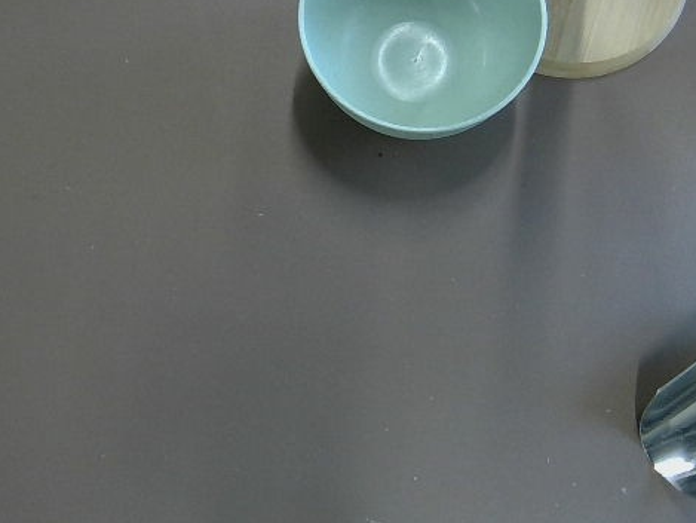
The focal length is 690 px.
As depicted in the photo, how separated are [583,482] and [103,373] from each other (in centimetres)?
27.5

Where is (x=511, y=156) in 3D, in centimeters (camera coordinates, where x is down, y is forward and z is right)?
(-6.3, 41.0, 9.8)

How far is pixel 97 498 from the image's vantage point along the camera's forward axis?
0.38m

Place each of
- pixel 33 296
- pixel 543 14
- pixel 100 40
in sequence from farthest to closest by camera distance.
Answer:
1. pixel 100 40
2. pixel 33 296
3. pixel 543 14

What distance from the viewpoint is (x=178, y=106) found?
1.378 ft

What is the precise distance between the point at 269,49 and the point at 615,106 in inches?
8.47

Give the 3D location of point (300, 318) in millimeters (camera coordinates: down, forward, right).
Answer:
(33, 396, -27)

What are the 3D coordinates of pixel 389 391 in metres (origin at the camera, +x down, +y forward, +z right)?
(0.073, 0.388, 0.023)

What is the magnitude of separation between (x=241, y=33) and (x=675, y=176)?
27.9 cm

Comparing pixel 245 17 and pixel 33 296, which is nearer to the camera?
pixel 33 296

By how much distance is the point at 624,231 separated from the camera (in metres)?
0.40

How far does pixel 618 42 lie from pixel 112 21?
1.028 ft

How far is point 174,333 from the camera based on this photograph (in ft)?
1.30

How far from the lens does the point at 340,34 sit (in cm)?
40.1

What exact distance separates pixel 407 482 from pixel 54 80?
12.58 inches

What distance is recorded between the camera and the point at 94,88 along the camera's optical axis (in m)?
0.42

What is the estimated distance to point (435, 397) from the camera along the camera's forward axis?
0.39m

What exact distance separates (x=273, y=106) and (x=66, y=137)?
0.13 m

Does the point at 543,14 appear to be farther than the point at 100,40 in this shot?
No

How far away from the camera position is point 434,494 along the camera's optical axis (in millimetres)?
379

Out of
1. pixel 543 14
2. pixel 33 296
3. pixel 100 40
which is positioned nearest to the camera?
pixel 543 14

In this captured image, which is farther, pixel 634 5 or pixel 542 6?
pixel 634 5

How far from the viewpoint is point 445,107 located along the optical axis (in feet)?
1.31
